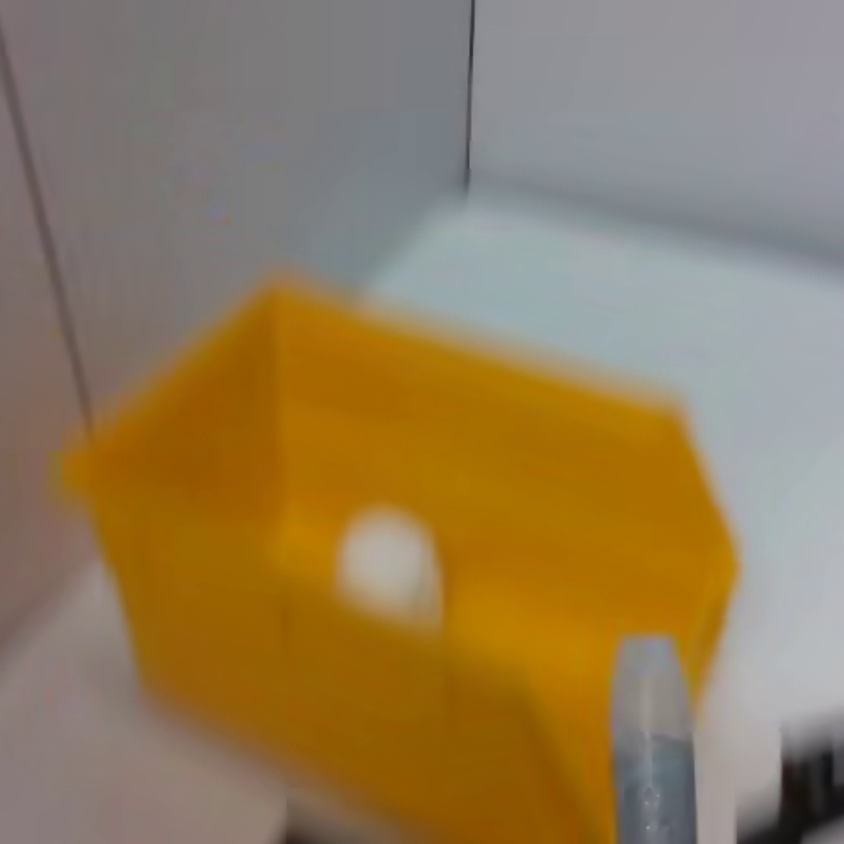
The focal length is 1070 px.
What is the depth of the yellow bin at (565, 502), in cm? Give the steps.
True size ≈ 17.6 cm
Opposite edges: (315, 776), (460, 346)
Size in the image = √((460 − 315)² + (776 − 346)²) = 454 px
Distance = focal length × true size / size in the image = 1070 × 17.6 / 454 = 41.5 cm
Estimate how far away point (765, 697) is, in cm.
44.8
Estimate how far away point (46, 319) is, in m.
0.434
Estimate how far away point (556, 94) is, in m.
0.740
